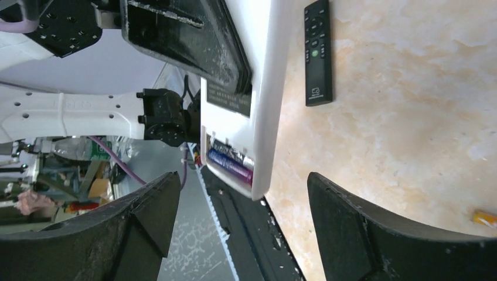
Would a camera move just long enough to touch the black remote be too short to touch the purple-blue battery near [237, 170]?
no

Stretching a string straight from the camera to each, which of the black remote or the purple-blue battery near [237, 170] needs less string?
the purple-blue battery

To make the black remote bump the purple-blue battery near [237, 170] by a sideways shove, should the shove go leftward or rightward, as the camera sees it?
leftward

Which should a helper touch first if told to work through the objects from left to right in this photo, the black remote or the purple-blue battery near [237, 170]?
the purple-blue battery

